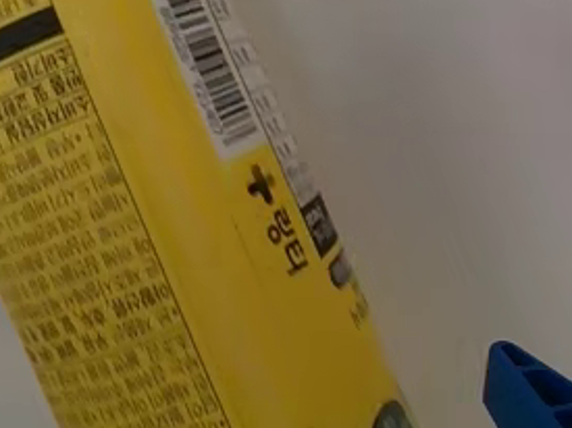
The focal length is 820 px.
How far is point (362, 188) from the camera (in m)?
0.18
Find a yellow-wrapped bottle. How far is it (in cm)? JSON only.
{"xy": [209, 352], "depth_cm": 12.8}
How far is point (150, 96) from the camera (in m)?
0.13
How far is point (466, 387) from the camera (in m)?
0.18
